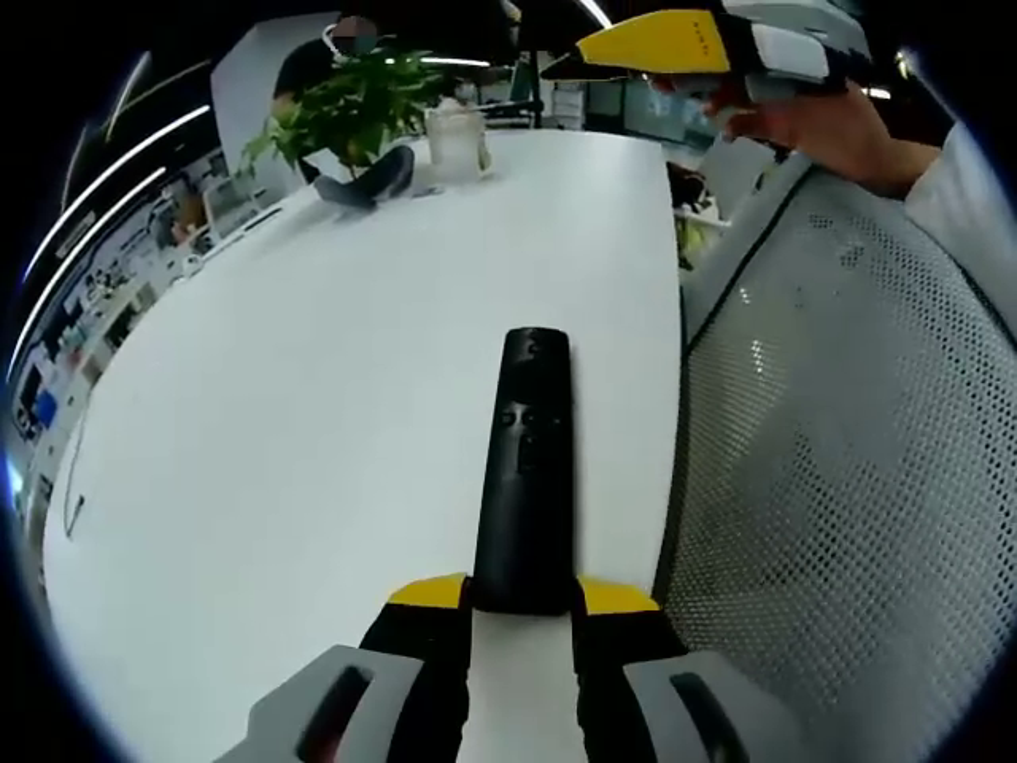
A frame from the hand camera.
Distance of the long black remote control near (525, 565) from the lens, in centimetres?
about 10.9 centimetres

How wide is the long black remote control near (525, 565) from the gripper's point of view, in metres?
about 0.036 metres

